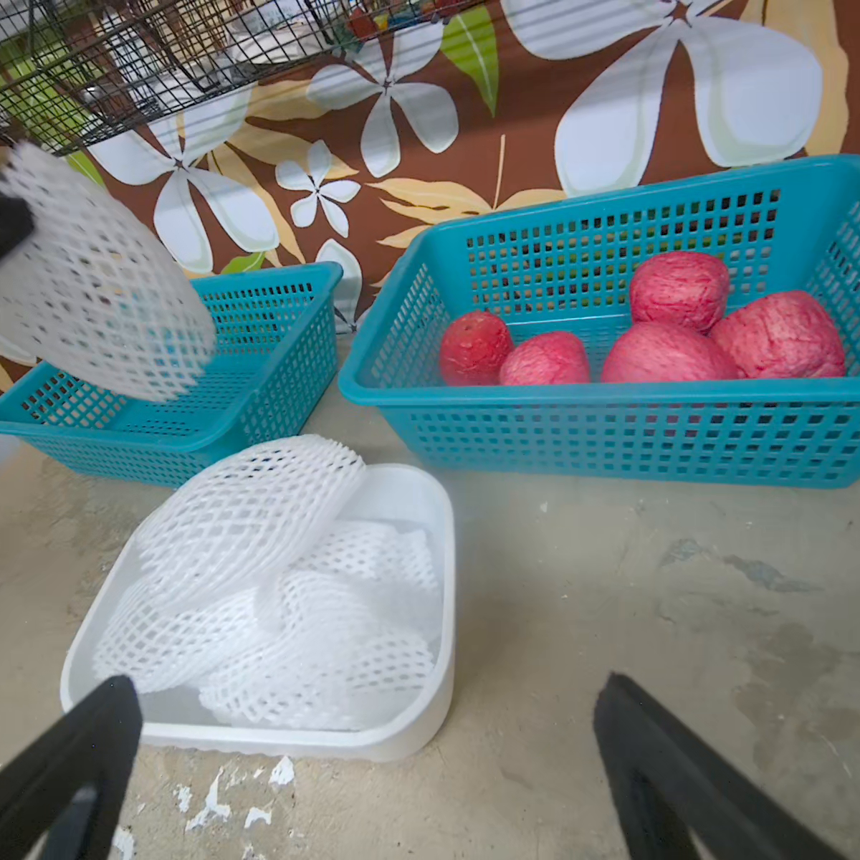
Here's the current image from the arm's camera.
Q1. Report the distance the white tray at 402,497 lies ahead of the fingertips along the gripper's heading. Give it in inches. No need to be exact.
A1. 9

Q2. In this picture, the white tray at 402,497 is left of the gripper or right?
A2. right

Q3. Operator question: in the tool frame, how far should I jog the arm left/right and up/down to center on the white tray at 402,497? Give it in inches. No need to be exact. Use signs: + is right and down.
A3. 1, 4

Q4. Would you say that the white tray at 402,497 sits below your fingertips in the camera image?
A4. no

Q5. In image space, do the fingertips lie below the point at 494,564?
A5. yes

